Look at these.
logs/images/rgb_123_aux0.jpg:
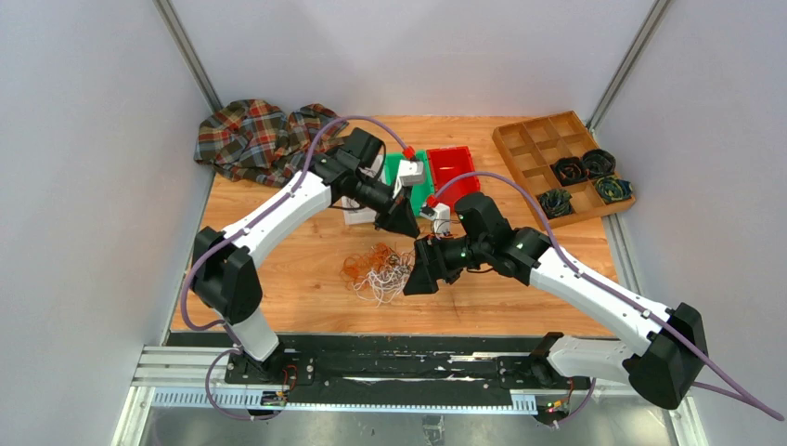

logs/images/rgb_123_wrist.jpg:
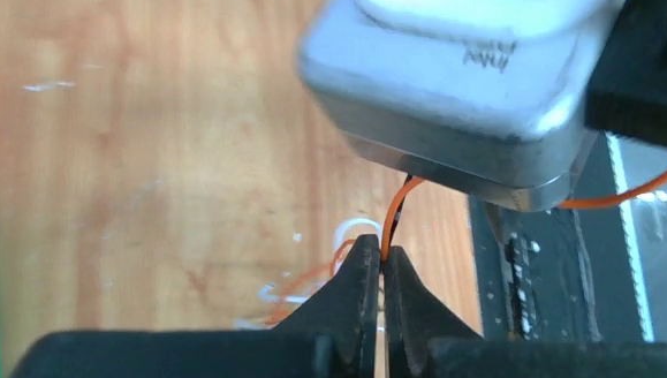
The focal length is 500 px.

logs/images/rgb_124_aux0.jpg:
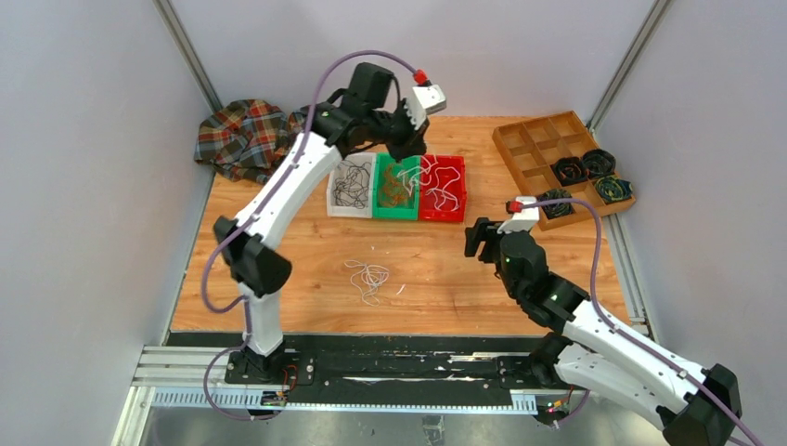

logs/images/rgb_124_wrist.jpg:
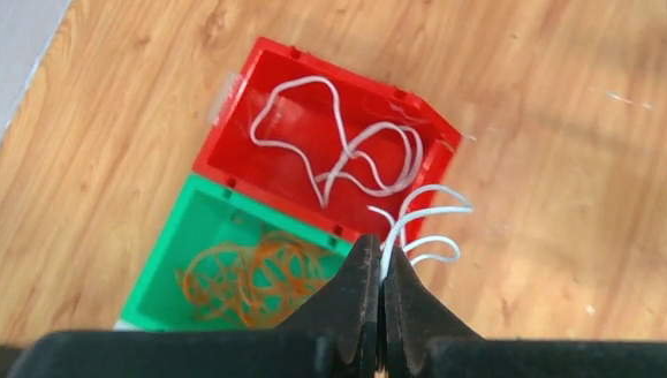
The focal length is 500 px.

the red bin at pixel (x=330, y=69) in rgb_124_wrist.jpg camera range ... 38.8 cm
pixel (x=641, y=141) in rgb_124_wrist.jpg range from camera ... 41.6 cm
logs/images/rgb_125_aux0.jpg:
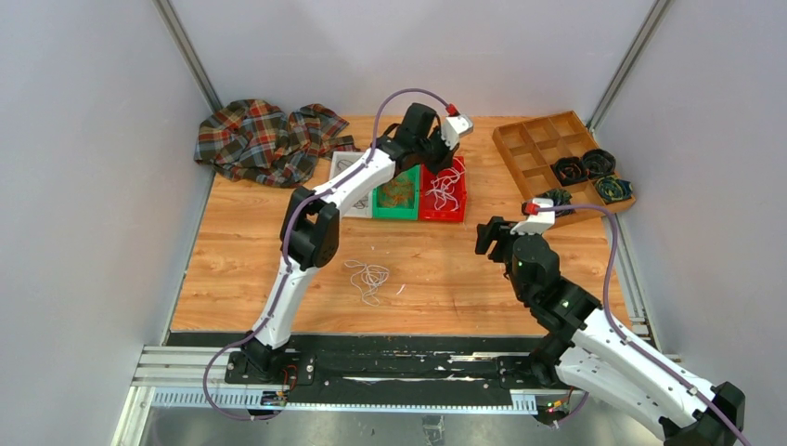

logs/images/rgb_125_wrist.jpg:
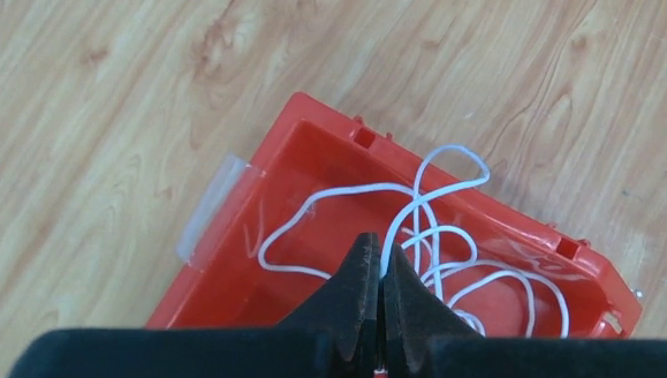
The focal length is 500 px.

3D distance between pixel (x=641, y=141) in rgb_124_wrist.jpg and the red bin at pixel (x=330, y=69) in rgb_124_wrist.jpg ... 28.2 cm
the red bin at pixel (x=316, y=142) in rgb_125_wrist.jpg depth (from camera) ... 20.9 cm
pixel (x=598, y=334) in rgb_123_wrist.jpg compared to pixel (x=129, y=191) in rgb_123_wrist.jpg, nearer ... pixel (x=129, y=191) in rgb_123_wrist.jpg
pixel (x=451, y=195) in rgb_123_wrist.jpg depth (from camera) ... 38.8 cm
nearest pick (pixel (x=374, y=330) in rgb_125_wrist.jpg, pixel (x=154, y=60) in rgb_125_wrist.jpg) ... pixel (x=374, y=330) in rgb_125_wrist.jpg
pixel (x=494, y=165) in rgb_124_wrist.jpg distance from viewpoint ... 43.4 cm
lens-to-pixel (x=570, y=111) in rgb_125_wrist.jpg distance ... 26.2 cm
